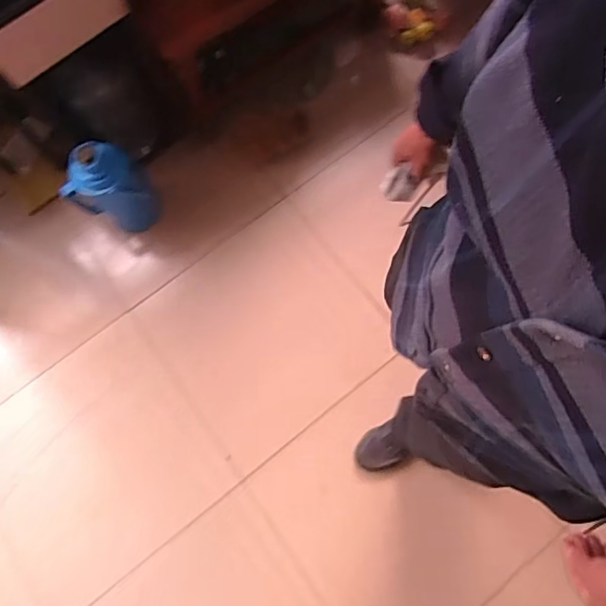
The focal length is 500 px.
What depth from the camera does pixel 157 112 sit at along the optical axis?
138.2cm

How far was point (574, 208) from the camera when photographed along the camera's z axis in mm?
233

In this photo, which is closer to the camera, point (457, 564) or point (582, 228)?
point (582, 228)

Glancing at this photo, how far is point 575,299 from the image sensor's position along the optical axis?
0.246 meters

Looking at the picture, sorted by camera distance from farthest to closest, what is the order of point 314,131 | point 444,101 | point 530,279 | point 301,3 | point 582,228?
point 314,131 → point 301,3 → point 444,101 → point 530,279 → point 582,228

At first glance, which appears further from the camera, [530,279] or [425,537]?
[425,537]

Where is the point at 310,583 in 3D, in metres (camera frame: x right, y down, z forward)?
(0.017, 0.703, 1.343)

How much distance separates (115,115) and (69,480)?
1.004m

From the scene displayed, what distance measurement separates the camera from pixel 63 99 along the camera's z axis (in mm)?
1236

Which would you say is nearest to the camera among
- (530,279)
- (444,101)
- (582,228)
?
(582,228)

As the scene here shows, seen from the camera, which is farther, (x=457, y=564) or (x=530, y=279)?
(x=457, y=564)

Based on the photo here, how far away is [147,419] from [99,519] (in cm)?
27.5

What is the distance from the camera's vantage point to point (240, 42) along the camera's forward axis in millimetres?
1344

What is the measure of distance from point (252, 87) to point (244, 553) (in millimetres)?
1302

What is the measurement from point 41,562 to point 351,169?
1.400 m

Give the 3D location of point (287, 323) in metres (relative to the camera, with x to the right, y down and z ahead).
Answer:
(-0.046, 0.058, 1.508)

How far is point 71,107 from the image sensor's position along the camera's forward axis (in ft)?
4.154

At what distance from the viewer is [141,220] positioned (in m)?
1.440

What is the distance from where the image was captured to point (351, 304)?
1495mm

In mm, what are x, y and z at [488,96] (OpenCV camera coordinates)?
(114, -127, 299)

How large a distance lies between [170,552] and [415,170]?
44.79 inches

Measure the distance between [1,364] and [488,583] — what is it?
1533 millimetres

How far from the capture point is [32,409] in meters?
1.430
